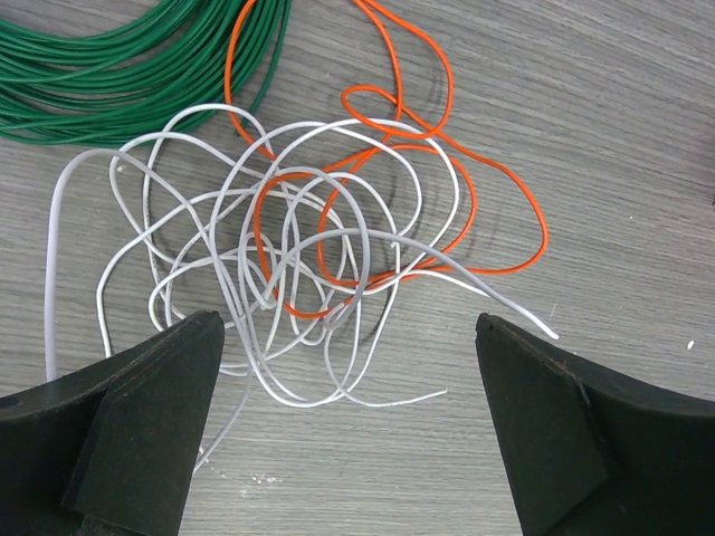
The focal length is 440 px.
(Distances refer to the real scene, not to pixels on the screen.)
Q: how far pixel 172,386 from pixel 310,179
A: Approximately 10.3 cm
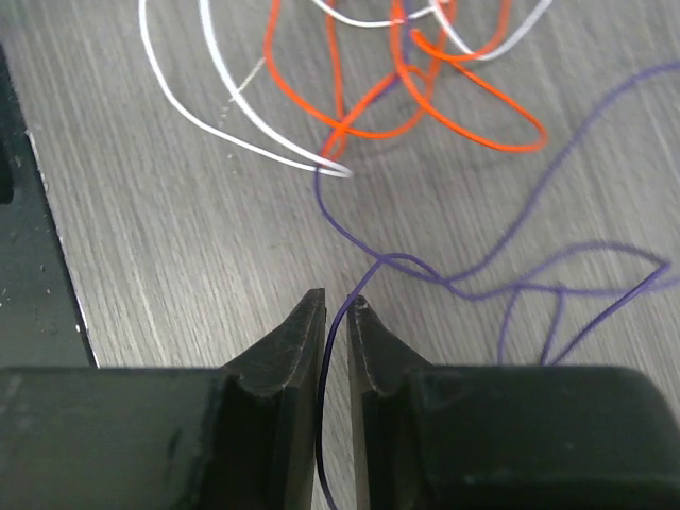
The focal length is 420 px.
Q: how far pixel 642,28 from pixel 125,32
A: Approximately 22.2 cm
